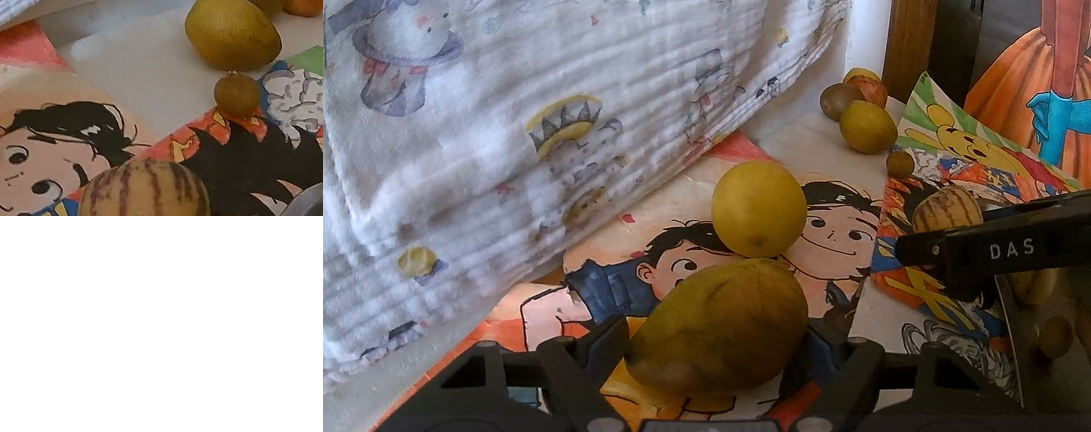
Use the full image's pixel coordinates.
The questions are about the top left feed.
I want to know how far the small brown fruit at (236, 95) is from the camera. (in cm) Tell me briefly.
The depth of the small brown fruit at (236, 95) is 22.5 centimeters.
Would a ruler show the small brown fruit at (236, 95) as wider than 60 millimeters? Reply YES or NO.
NO
